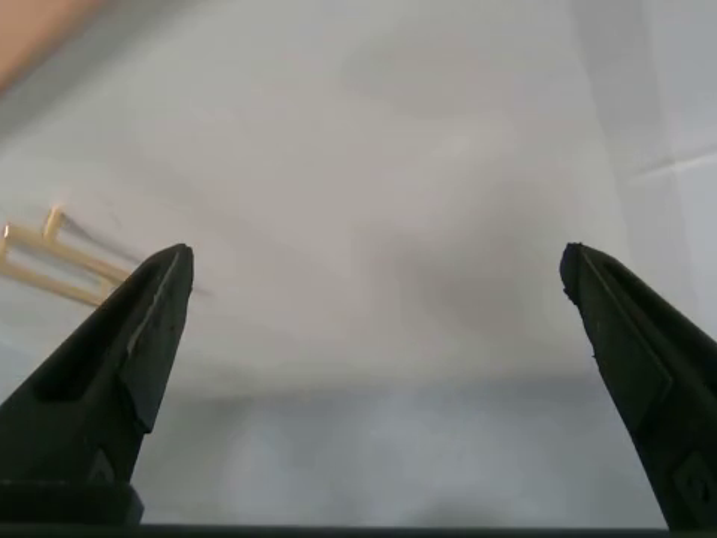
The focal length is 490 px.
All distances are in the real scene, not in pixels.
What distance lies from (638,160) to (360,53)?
14.5 cm

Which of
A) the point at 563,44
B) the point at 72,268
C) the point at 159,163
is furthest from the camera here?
the point at 72,268

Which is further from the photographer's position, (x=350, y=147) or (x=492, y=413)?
(x=492, y=413)

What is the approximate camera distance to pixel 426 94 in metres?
0.21

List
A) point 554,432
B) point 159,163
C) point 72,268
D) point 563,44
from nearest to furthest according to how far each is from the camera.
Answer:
point 563,44, point 159,163, point 72,268, point 554,432

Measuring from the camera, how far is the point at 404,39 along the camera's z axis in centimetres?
18.4

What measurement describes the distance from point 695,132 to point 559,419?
1.936 feet

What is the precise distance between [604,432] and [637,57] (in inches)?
24.74

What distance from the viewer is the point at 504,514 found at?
726mm

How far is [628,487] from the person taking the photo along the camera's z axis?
0.65 meters

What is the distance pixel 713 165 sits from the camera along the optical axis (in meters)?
0.24

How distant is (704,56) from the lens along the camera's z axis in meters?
0.18

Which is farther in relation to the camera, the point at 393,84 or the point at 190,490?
the point at 190,490

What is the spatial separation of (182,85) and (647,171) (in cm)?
22.3

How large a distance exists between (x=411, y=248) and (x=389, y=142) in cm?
10.0

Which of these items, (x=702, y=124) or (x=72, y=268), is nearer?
(x=702, y=124)

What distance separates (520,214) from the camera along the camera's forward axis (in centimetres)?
28.0

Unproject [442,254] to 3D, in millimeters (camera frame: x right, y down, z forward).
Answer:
(56, -9, 326)

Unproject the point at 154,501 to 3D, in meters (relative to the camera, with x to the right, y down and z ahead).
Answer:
(-0.384, 0.438, 0.902)

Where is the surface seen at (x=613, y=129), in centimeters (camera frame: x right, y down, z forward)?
(11.3, -6.2, 21.9)

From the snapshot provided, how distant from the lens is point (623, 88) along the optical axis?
0.20 meters

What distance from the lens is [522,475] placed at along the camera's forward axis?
28.66 inches

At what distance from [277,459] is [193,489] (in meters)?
0.17
